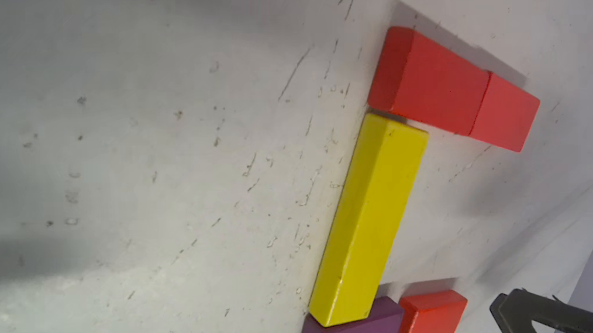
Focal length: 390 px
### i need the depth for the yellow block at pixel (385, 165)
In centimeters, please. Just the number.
16.0

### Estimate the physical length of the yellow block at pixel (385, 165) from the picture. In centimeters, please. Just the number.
8.8

